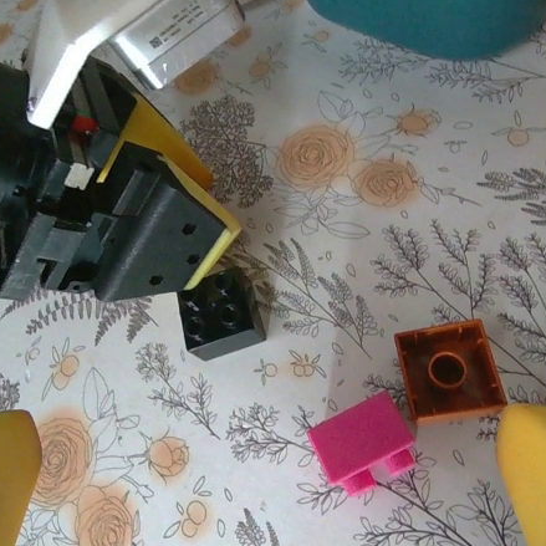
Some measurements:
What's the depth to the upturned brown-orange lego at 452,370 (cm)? 17.4
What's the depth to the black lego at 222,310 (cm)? 20.7
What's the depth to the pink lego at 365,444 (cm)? 16.1
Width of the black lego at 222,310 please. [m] 0.034
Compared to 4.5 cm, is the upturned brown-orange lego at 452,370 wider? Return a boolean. false
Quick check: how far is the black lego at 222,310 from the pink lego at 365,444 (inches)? 3.1
